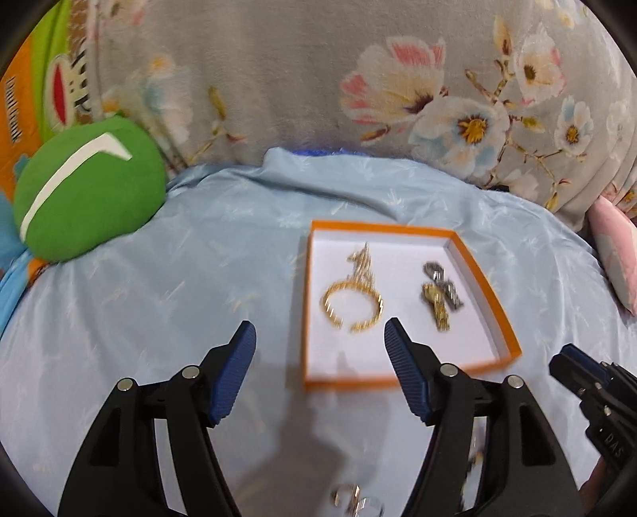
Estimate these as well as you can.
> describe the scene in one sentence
An open black gripper with blue pads is over a light blue sheet with an orange-rimmed white tray of gold and silver jewellery-like items, with a floral blanket and a green cushion behind.
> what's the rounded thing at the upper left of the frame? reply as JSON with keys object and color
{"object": "cushion", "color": "green with a white stripe"}
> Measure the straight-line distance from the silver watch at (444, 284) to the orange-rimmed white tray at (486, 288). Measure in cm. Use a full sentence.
The vector from the silver watch at (444, 284) to the orange-rimmed white tray at (486, 288) has a length of 5.3 centimeters.
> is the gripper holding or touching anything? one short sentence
No, its jaws are open and nothing is gripped between them.
